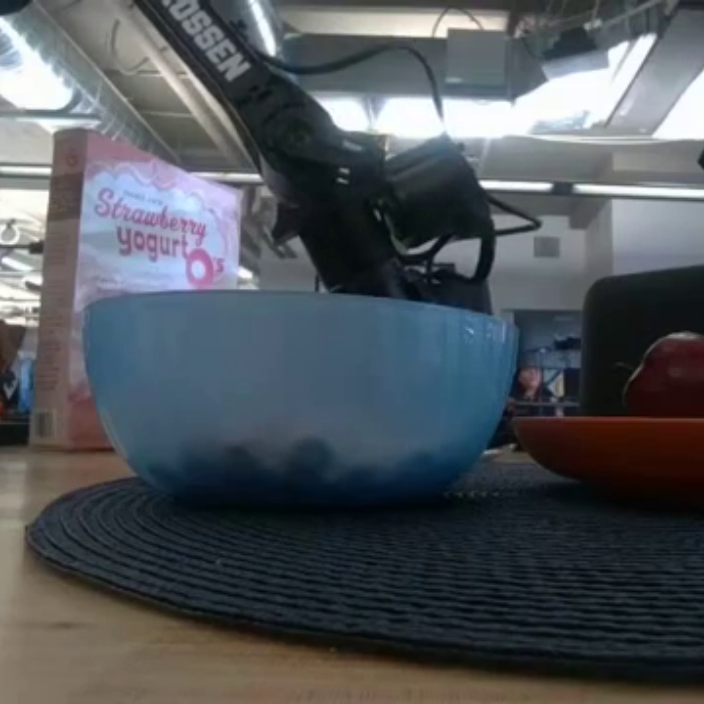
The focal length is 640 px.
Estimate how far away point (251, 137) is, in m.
0.42
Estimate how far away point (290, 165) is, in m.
0.43
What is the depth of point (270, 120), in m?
0.43
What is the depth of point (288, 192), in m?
0.45
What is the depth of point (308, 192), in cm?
44.7
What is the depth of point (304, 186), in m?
0.43
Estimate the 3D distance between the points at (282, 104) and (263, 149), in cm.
3.5
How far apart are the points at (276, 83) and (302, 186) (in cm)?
7.4
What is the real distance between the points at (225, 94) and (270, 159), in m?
0.06
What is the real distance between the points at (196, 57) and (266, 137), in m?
0.08
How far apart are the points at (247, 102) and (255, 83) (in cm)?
1.8
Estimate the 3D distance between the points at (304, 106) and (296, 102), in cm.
0.6
